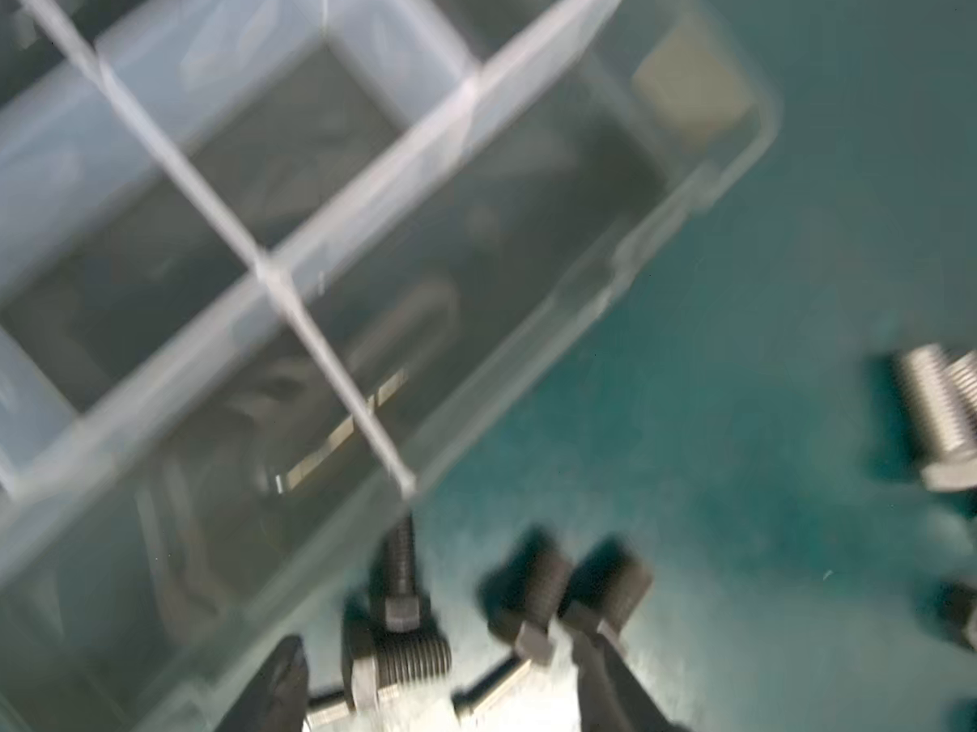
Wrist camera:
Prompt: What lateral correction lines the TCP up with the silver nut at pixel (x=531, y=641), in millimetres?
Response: Right by 32 millimetres

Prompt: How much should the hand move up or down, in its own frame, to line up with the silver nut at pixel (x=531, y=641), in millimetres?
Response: Down by 70 millimetres

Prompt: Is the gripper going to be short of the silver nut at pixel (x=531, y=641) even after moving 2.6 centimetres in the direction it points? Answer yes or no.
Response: Yes

